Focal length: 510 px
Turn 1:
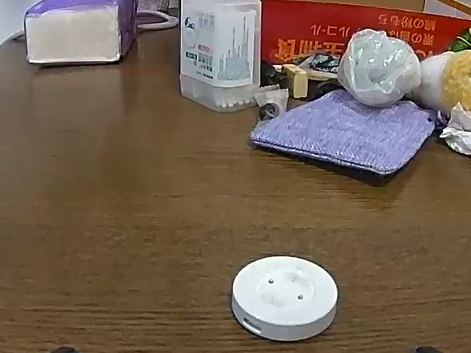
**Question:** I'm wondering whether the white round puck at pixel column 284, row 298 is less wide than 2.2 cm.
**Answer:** no

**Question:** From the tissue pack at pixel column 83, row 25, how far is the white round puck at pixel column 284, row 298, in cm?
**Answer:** around 39.8 cm

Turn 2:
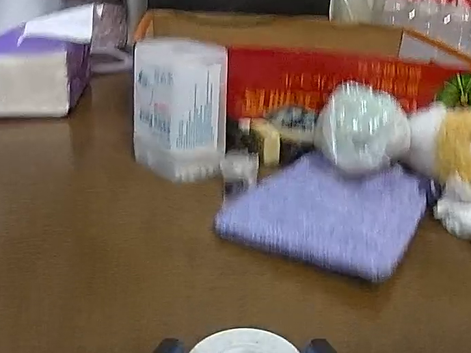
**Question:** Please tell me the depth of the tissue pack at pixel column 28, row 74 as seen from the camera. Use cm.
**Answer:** around 41.2 cm

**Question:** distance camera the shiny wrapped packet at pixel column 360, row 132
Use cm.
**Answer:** around 30.5 cm

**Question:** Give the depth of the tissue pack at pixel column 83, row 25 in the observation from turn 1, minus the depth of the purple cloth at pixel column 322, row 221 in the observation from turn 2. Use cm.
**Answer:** 19.7 cm

